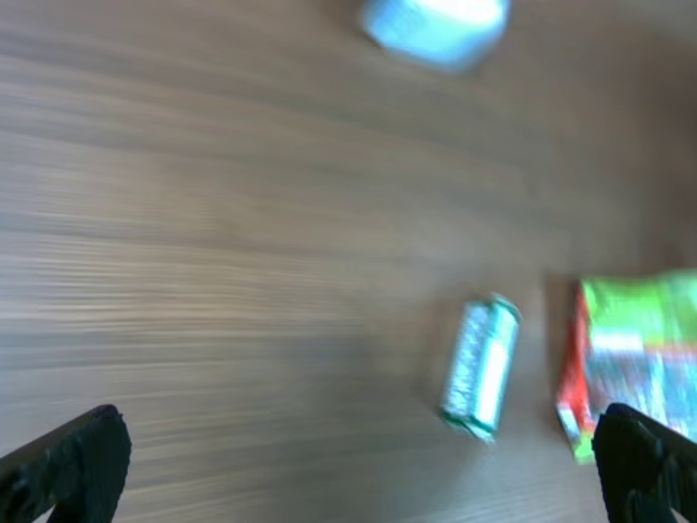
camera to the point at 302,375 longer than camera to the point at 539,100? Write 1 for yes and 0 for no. 0
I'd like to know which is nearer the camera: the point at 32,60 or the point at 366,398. The point at 32,60.
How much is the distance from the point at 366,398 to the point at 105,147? 22.2 cm.
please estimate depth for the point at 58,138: 25.5 cm.
